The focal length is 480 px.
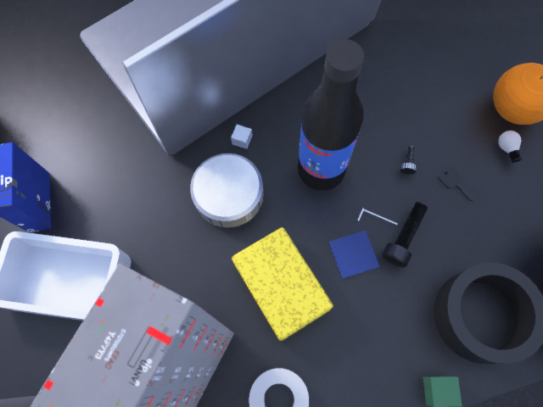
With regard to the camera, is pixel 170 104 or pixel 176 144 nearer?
pixel 170 104

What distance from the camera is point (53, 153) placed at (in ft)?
2.026

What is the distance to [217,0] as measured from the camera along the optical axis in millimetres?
676

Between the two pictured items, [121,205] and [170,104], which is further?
[121,205]

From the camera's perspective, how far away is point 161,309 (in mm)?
288

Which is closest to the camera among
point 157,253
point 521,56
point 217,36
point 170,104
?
point 217,36

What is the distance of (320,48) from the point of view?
0.630 m

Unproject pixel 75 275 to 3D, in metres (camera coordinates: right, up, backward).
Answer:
(-0.229, -0.085, -0.562)

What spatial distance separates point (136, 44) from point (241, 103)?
0.175m

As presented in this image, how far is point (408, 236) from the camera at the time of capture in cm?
55.2

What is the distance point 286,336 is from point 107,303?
0.256 m

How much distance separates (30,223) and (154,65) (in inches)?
10.30

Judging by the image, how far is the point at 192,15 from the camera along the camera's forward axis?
669 mm

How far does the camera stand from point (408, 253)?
54.0cm

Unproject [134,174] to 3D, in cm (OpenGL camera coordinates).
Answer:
(-17.2, 3.7, -60.6)

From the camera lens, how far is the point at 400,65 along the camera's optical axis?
2.134ft

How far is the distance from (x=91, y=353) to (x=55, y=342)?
0.992ft

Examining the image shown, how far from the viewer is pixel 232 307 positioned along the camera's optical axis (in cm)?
55.1

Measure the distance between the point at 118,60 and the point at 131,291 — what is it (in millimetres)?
448

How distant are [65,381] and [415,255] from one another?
1.344 ft

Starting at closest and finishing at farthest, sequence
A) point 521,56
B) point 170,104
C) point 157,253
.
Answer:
1. point 170,104
2. point 157,253
3. point 521,56

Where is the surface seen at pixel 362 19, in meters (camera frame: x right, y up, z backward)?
(0.121, 0.244, -0.639)

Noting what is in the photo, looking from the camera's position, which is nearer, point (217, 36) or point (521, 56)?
point (217, 36)
